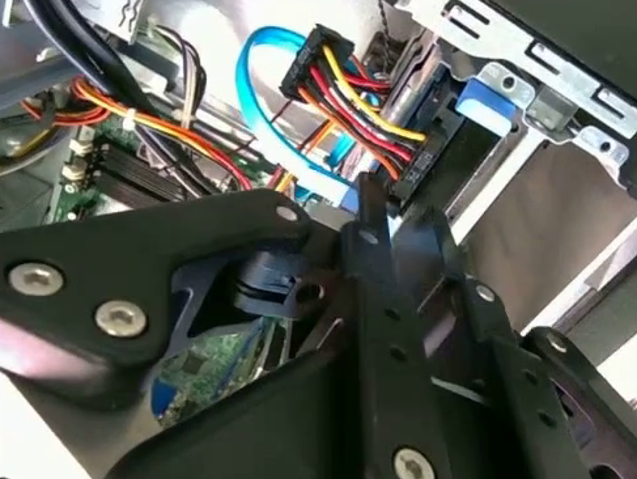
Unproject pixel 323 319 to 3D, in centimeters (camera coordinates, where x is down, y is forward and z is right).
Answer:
(1.7, 10.8, 0.1)

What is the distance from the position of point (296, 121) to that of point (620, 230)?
0.702 feet

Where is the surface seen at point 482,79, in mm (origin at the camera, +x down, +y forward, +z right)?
(-45, 144, 46)

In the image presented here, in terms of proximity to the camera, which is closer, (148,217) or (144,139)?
(148,217)

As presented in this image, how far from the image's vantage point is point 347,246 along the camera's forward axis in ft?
0.373

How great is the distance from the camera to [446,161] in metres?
0.165

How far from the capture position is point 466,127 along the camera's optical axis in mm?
158

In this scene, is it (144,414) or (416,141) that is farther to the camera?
(416,141)

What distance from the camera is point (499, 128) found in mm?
150

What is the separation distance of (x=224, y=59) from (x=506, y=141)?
205 millimetres

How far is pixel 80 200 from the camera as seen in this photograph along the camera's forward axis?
36.0 cm

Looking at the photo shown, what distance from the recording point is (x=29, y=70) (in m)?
0.252

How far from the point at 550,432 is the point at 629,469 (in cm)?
2.5

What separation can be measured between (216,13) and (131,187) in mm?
121

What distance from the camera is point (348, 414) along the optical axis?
7.4 centimetres

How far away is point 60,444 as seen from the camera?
0.213 ft

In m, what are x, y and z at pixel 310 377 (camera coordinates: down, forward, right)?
(0.022, 0.081, -0.001)

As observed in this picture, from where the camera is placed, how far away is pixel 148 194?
34.4 centimetres

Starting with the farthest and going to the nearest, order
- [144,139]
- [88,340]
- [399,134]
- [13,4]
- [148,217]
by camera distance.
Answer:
1. [144,139]
2. [13,4]
3. [399,134]
4. [148,217]
5. [88,340]

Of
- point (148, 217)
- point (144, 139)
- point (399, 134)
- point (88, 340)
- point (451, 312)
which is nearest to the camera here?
point (88, 340)

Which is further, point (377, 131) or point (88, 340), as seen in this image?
point (377, 131)

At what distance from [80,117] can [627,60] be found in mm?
273

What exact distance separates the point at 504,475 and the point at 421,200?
109 mm
